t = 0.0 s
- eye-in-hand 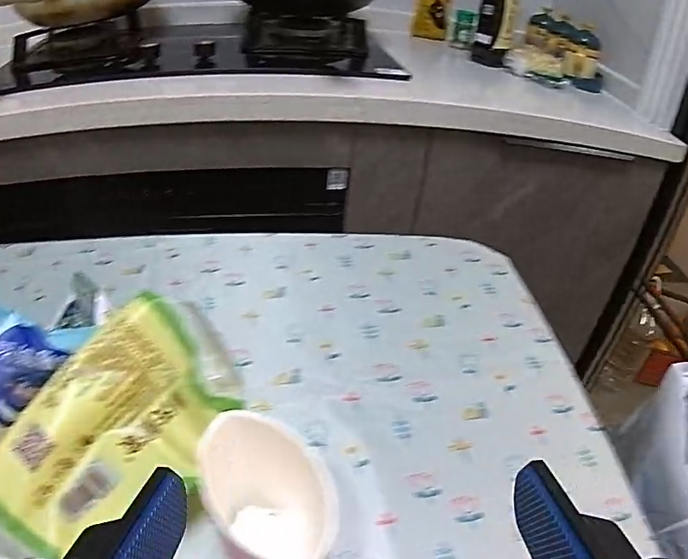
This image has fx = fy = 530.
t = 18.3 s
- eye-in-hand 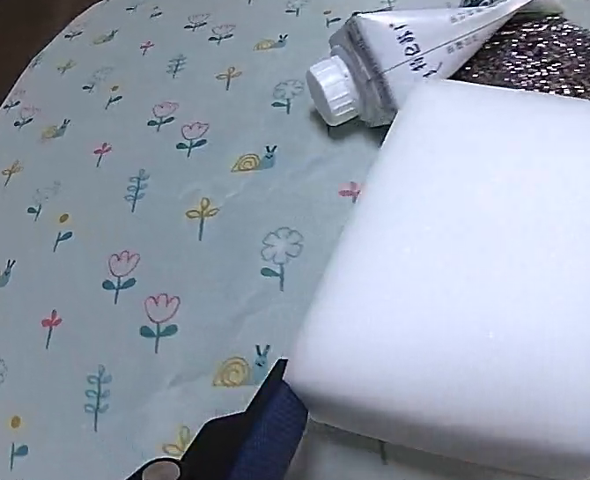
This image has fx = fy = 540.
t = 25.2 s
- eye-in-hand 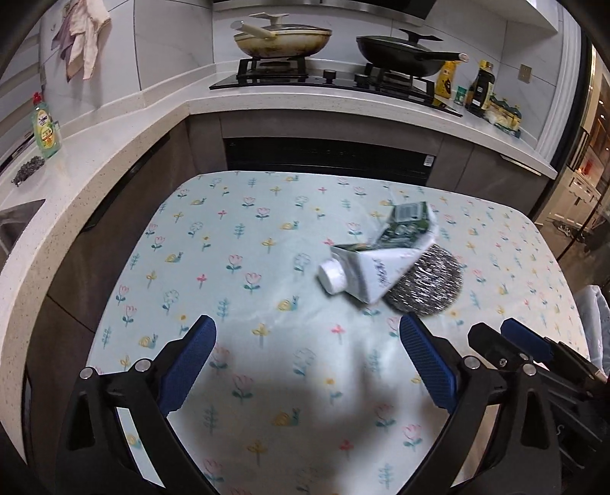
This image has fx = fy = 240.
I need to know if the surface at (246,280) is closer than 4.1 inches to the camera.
No.
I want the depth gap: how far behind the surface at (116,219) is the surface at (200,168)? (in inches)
Approx. 12.3 inches.
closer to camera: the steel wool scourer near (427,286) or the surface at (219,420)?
The surface at (219,420).
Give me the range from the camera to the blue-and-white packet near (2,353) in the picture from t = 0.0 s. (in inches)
Approx. 9.2 inches.
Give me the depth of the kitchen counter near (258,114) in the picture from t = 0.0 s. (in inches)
Approx. 27.7 inches.
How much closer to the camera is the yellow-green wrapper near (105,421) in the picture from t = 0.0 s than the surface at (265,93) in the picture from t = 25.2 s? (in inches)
7.7 inches.
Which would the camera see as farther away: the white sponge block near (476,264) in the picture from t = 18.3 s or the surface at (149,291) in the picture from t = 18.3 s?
The surface at (149,291) in the picture from t = 18.3 s.
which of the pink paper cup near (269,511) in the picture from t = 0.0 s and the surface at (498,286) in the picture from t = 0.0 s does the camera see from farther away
The surface at (498,286) in the picture from t = 0.0 s.
